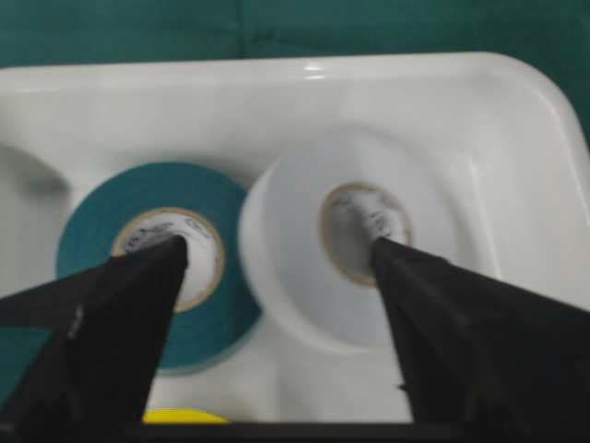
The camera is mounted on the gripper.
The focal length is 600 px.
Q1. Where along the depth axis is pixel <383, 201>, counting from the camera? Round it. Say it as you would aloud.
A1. Twenty-one centimetres.

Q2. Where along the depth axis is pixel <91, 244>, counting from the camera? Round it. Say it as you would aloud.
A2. Twenty centimetres.

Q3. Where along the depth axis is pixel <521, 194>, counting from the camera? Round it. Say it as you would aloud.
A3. Twenty-three centimetres.

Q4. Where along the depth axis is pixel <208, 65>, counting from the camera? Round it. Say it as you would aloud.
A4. Twenty-one centimetres.

